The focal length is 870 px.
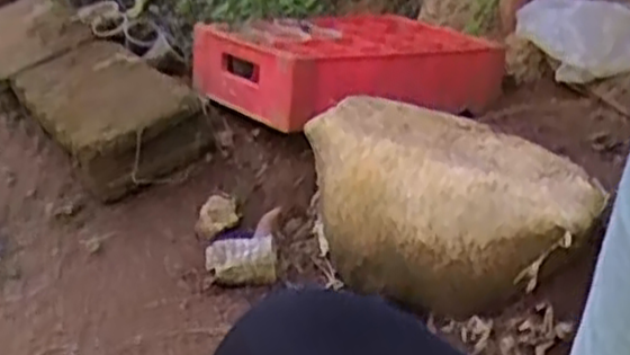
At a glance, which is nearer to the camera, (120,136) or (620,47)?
(120,136)

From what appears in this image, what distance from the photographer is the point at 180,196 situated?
4.197 feet

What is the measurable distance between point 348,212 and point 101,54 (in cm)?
59.9

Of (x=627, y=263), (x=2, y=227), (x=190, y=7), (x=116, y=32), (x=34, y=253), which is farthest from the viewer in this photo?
(x=190, y=7)

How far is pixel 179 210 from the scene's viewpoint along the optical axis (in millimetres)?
1264

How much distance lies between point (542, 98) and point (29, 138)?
2.944 ft

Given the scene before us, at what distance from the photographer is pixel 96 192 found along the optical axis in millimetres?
1281

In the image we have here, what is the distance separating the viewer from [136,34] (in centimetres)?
147.9

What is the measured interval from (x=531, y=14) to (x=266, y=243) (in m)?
0.70

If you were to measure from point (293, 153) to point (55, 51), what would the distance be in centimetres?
45.0

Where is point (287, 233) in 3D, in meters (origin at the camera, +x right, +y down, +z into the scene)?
(-0.039, 0.080, 1.228)

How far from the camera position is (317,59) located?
1259 mm

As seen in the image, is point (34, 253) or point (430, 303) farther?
point (34, 253)

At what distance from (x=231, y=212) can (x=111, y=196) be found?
180 mm

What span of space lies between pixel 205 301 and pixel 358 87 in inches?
15.61

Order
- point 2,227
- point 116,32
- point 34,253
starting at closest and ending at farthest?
point 34,253 → point 2,227 → point 116,32

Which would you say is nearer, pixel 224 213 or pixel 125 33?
pixel 224 213

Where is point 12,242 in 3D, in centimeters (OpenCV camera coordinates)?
(-44.9, 9.7, 127.7)

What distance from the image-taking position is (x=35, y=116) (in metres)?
1.46

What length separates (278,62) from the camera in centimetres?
124.9

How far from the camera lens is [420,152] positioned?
1.05 m

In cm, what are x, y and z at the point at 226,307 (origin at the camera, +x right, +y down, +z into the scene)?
(-11.3, 16.6, 110.7)

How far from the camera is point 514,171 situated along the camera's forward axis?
39.69 inches
